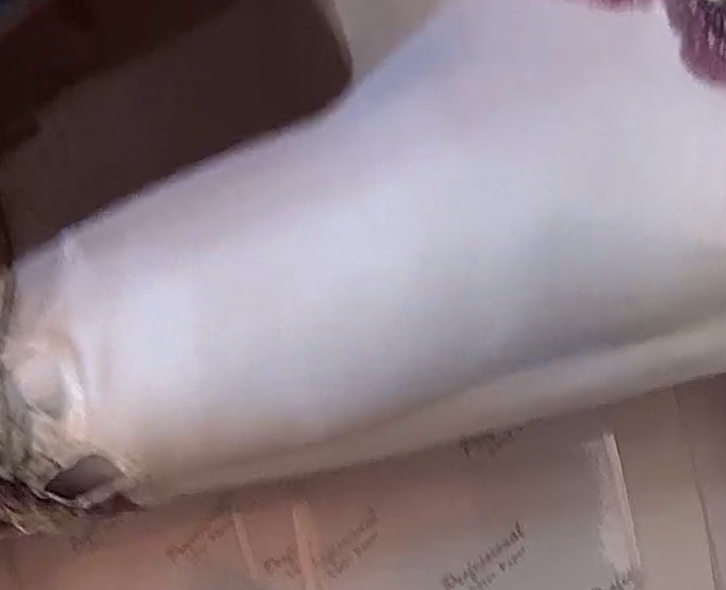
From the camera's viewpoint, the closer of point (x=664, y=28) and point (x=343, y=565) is point (x=664, y=28).
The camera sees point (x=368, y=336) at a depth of 110 millimetres.
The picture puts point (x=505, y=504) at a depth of 186 millimetres.
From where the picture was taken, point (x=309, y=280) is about 112 millimetres away.
